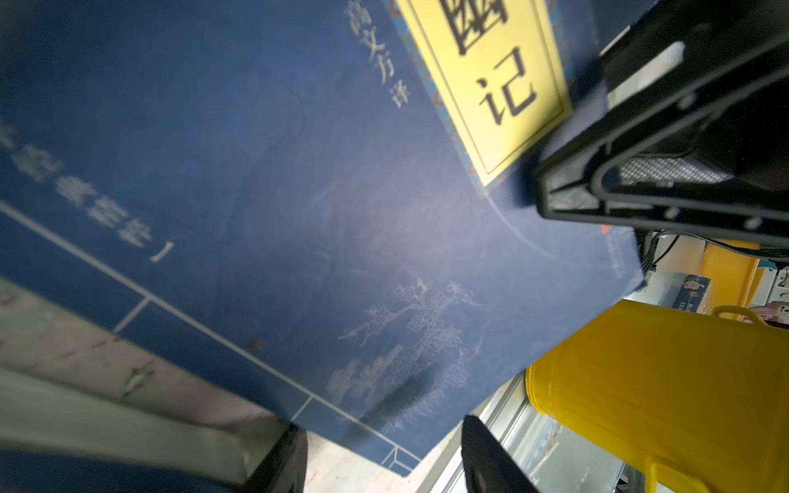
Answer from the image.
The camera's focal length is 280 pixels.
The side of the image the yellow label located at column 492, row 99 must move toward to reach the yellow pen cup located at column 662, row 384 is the right.
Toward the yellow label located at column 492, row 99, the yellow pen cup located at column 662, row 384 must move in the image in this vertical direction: up.
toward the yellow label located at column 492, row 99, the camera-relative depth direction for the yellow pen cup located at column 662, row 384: closer
